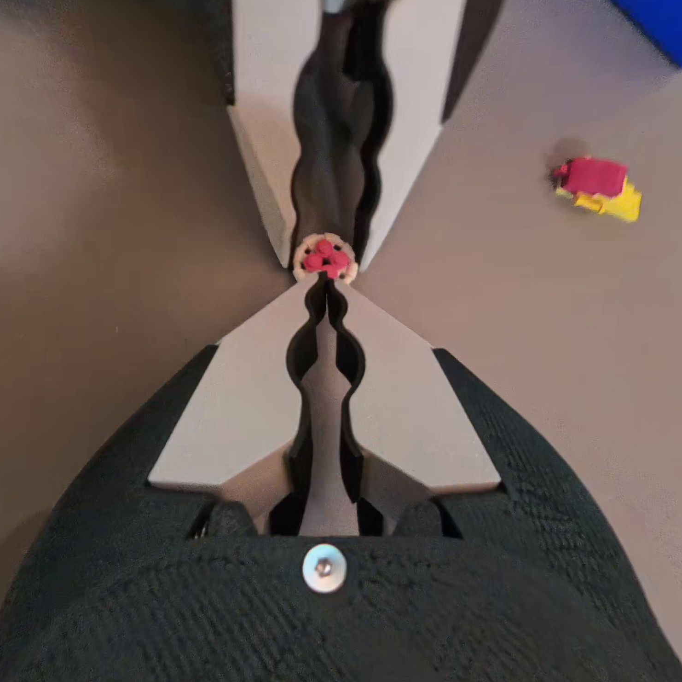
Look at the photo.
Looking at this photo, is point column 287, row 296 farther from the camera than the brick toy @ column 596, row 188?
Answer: no
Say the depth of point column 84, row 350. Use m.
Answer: 0.142 m
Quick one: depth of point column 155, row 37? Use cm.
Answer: 15.3 cm
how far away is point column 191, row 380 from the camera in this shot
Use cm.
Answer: 8.6 cm
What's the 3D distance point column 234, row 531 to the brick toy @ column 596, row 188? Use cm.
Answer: 21.8 cm
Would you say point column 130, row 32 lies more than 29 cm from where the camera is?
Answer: no
